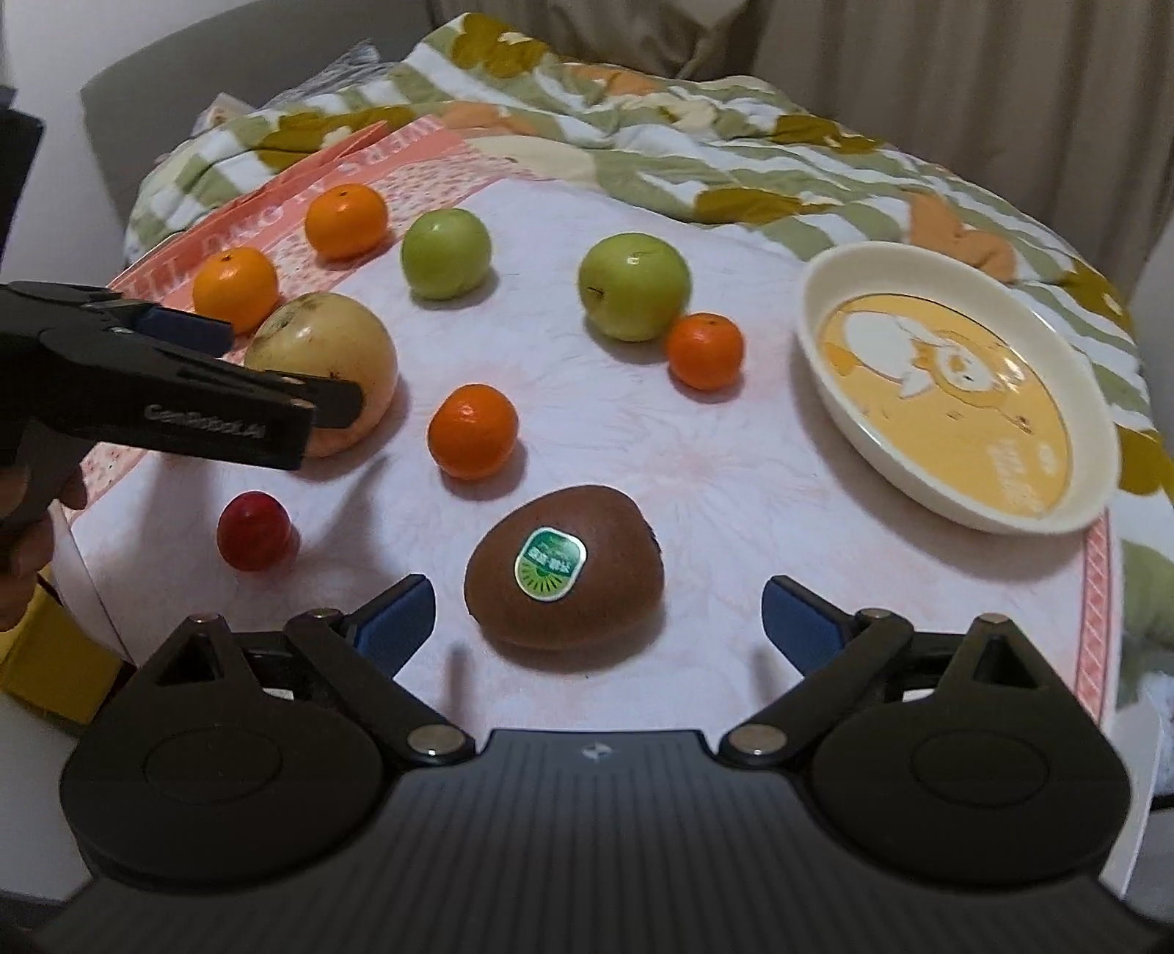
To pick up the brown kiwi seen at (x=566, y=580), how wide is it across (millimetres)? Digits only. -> 64
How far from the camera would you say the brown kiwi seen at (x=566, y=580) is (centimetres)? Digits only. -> 15.4
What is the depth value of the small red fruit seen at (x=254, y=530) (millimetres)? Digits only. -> 181
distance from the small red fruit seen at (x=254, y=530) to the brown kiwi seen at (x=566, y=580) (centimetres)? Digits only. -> 12.6
